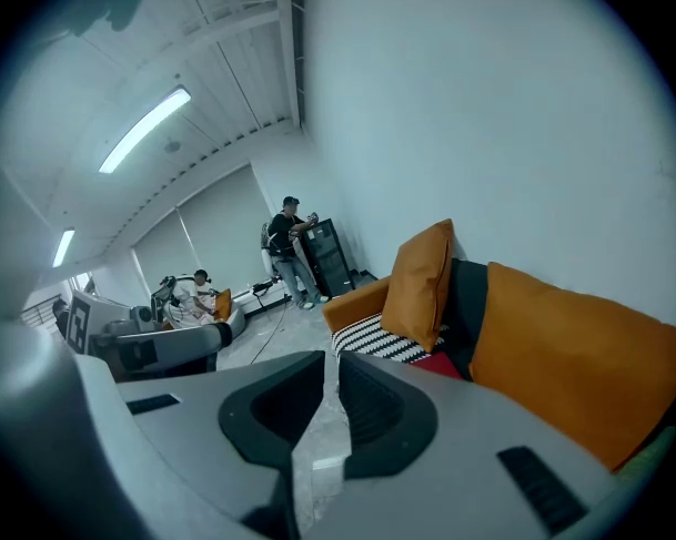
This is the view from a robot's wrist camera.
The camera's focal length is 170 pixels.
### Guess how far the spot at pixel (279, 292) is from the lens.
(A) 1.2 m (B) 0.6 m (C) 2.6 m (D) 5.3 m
(C) 2.6 m

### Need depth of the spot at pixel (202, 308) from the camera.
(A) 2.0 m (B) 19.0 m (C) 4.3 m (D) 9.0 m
(A) 2.0 m

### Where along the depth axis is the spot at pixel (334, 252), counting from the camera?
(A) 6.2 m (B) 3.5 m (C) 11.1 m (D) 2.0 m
(D) 2.0 m

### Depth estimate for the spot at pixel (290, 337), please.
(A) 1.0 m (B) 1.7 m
(B) 1.7 m

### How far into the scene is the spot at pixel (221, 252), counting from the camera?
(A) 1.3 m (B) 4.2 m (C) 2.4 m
(C) 2.4 m

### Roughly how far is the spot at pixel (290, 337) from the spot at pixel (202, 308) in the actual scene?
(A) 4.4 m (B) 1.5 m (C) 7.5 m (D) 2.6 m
(B) 1.5 m

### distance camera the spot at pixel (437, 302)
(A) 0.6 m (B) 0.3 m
(A) 0.6 m

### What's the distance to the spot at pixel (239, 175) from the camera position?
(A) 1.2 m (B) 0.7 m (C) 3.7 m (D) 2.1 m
(D) 2.1 m

